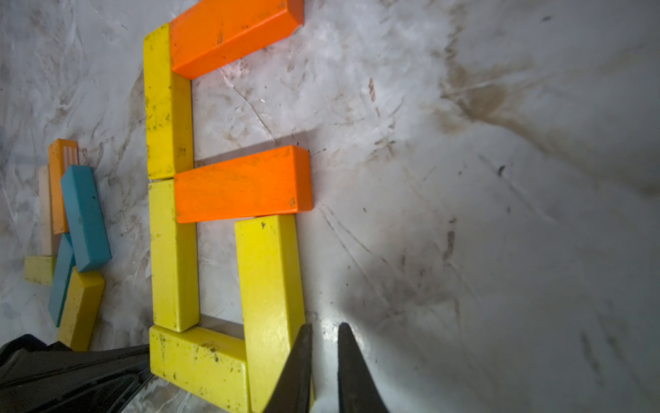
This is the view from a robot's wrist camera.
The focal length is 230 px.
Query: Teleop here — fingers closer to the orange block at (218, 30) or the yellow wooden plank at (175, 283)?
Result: The yellow wooden plank.
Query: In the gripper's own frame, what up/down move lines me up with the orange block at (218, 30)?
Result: Up by 11.0 cm.
